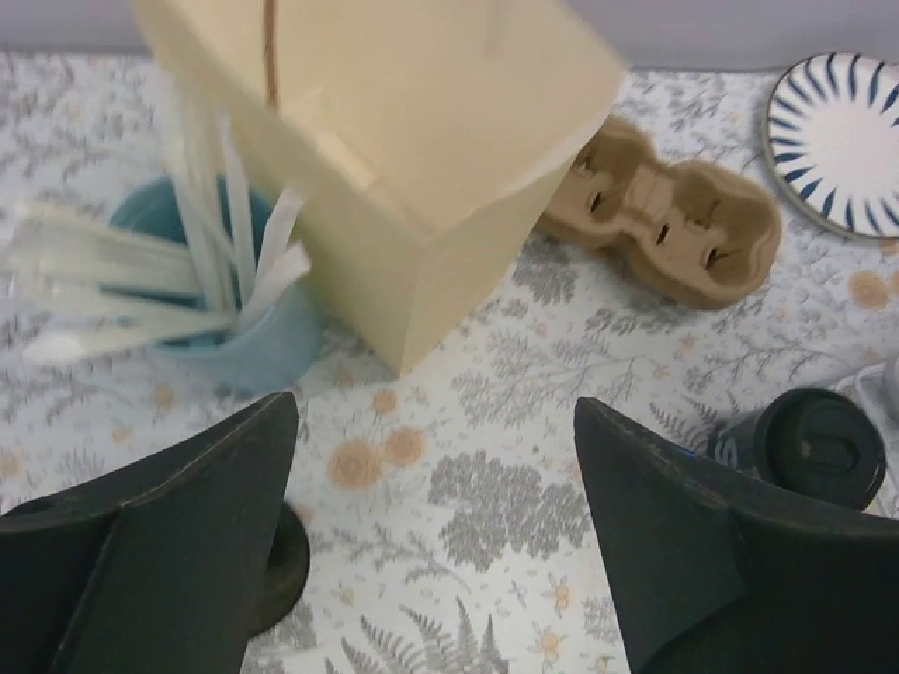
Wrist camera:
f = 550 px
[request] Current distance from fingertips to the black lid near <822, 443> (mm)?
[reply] ~334 mm
